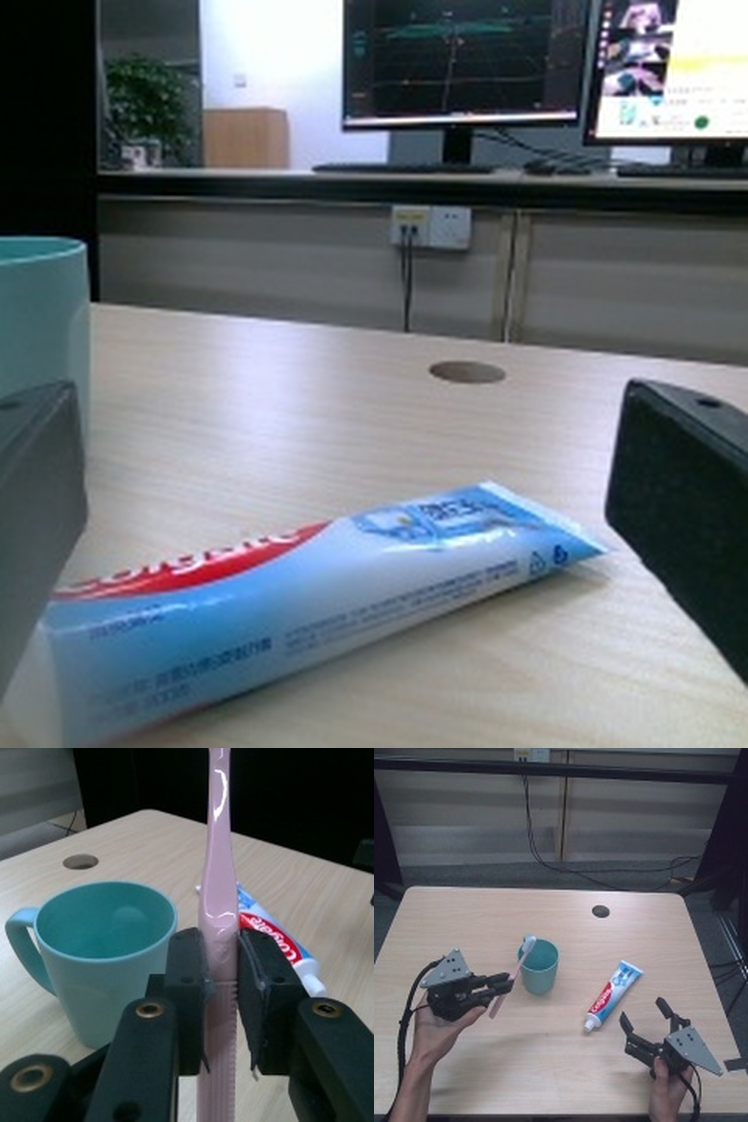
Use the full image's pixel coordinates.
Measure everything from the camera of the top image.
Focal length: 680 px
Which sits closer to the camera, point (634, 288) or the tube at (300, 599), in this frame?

The tube at (300, 599).

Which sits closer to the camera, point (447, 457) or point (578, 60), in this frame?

Point (447, 457).

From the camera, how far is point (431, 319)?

1.53 metres.

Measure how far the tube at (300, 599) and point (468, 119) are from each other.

1.70 metres.

